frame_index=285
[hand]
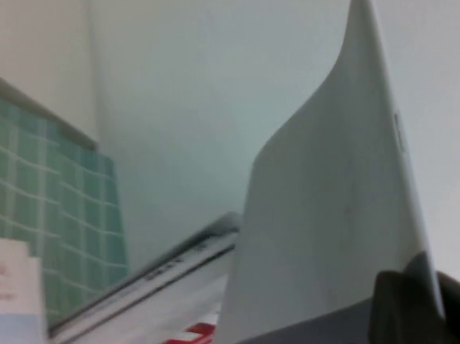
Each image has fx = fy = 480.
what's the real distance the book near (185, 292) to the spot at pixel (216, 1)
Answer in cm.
47.1 cm
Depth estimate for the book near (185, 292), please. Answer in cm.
34.2 cm
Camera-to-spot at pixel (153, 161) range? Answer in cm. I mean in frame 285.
67.0 cm
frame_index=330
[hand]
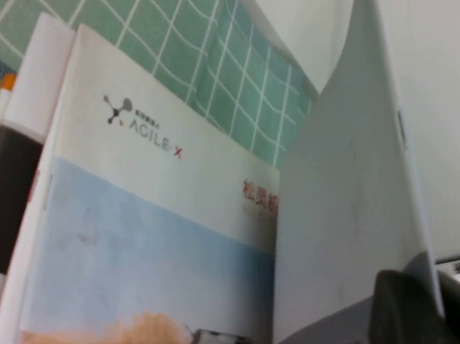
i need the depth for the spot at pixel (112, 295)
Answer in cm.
18.1 cm
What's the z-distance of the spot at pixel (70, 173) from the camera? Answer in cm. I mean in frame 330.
17.8 cm
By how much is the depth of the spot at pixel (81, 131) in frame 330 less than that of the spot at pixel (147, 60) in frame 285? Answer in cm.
53.0 cm
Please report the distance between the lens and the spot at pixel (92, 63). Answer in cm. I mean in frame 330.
20.1 cm
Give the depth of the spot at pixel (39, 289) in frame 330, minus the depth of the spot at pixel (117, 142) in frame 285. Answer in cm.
-55.0 cm
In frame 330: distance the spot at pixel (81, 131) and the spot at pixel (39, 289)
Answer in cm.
6.2 cm
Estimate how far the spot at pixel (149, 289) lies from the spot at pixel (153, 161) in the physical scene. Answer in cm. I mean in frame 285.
33.8 cm
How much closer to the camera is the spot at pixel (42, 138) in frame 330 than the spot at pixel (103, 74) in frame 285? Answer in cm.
57.4 cm
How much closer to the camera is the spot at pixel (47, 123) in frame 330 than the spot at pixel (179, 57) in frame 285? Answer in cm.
51.2 cm
